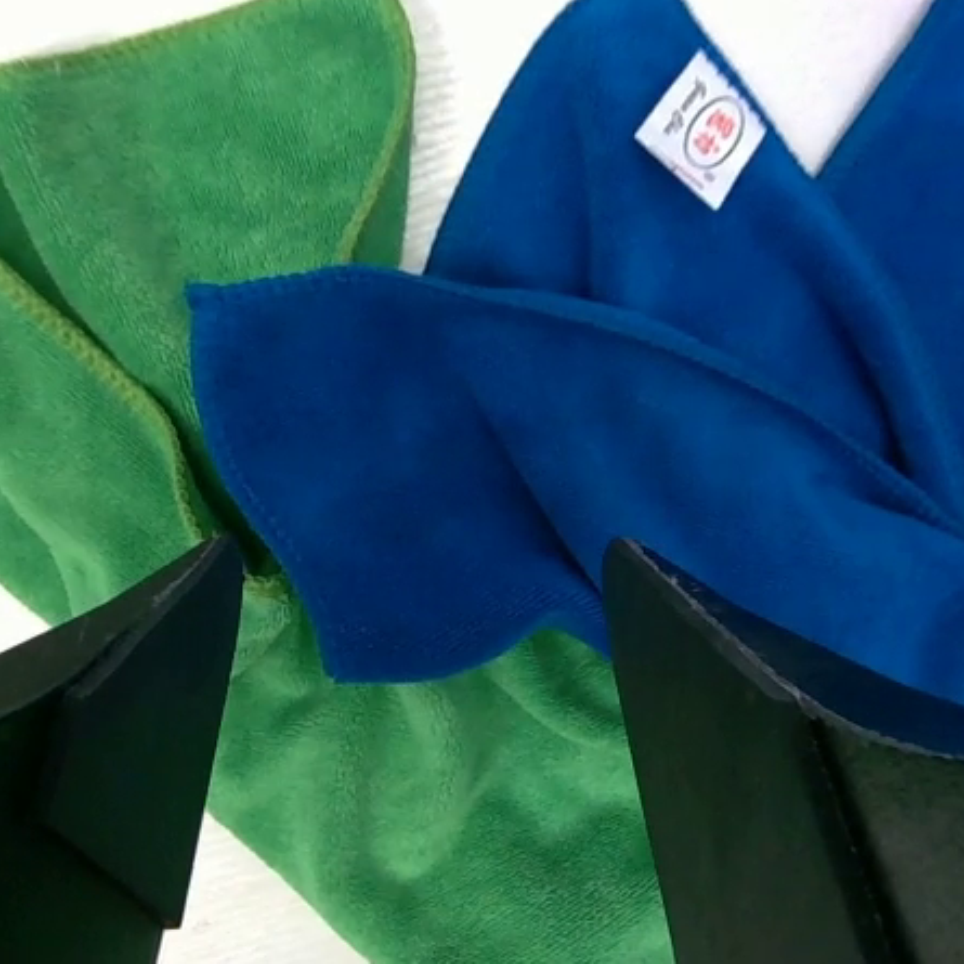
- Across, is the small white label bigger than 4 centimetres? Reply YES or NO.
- NO.
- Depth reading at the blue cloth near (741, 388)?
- Approx. 20.1 centimetres.
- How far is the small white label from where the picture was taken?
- Approx. 19.7 centimetres.
